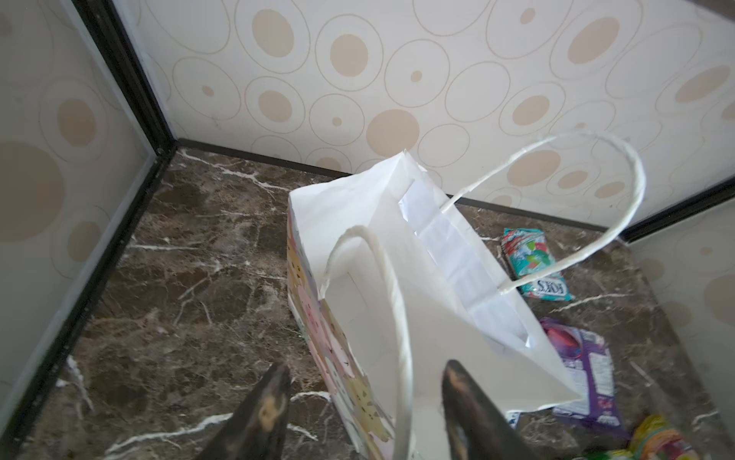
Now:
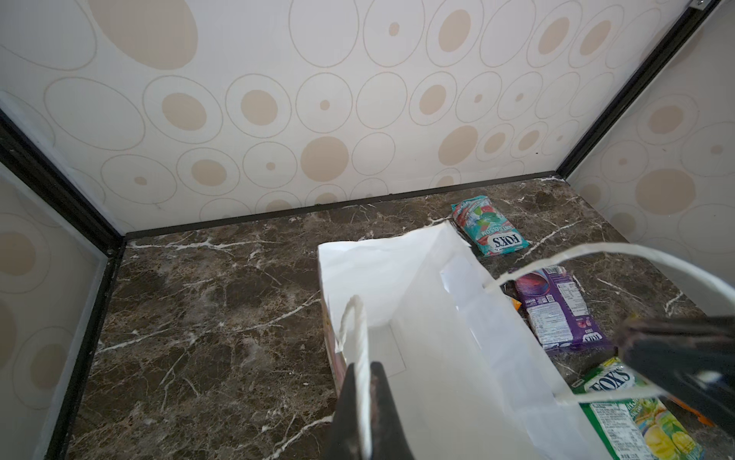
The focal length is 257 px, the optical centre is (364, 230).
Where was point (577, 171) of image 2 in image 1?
[645, 240]
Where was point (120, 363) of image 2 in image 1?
[147, 264]
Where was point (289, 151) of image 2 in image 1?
[361, 113]
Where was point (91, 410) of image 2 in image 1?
[113, 298]
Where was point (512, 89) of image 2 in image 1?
[621, 129]
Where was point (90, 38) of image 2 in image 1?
out of view
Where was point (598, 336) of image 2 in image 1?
[615, 422]
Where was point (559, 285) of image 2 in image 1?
[592, 355]
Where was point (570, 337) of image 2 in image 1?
[585, 411]
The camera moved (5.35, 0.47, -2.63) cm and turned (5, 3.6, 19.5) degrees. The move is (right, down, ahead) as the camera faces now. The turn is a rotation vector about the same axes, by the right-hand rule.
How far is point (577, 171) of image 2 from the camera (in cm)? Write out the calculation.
In image 1: (645, 240)
Lens distortion: small
Without the rotation = (645, 240) rotated by (-5, -3.6, -19.5) degrees = (602, 175)
Shift in x = 602 - 577 = 25 px
Pixels from centre = 602 - 364 = 238 px
Depth = (focal length * move right - pixels from centre * move ahead) / shift = (257 * 5.35 - 238 * (-2.63)) / 25 = (1374.95 - (-625.94)) / 25 = 2000.89 / 25 = 80.0 cm
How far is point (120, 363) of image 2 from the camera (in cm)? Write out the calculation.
In image 1: (147, 264)
Lens distortion: small, but non-square pixels can throw off triangulation
Estimated depth: about 37.2 cm
